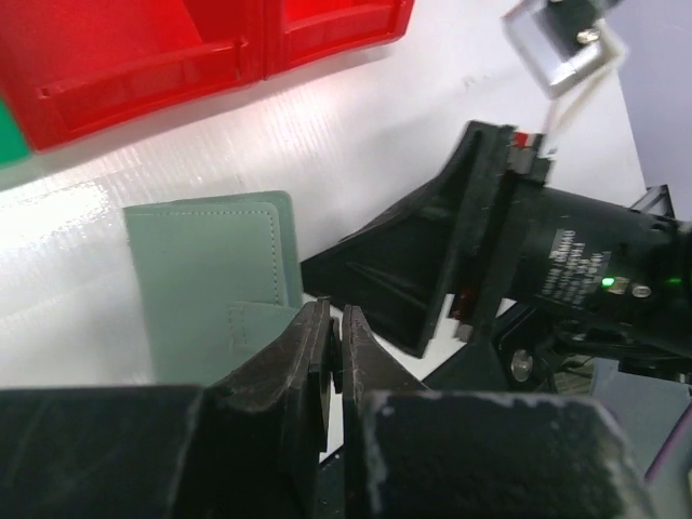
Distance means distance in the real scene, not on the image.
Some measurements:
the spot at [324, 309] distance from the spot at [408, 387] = 59 mm
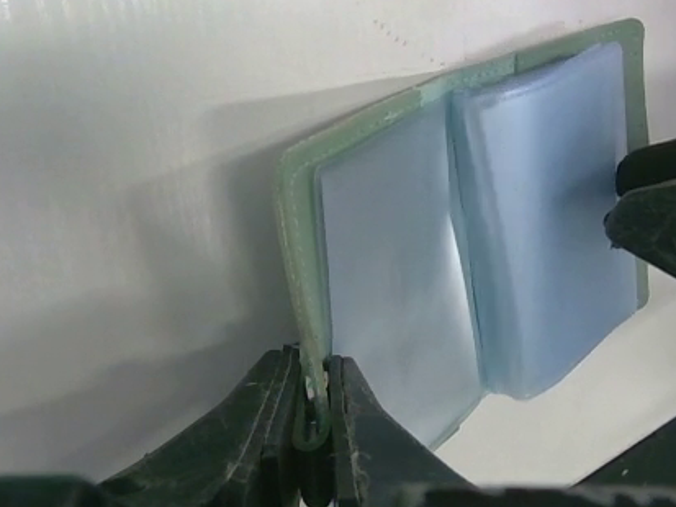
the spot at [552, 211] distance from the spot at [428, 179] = 41 mm
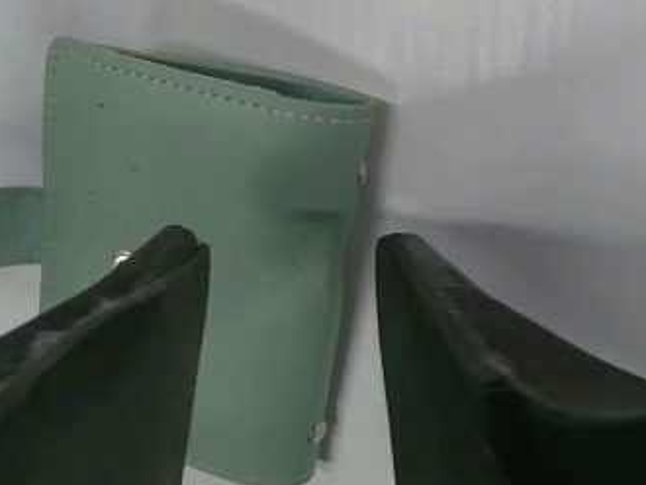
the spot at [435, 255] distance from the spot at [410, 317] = 24 mm
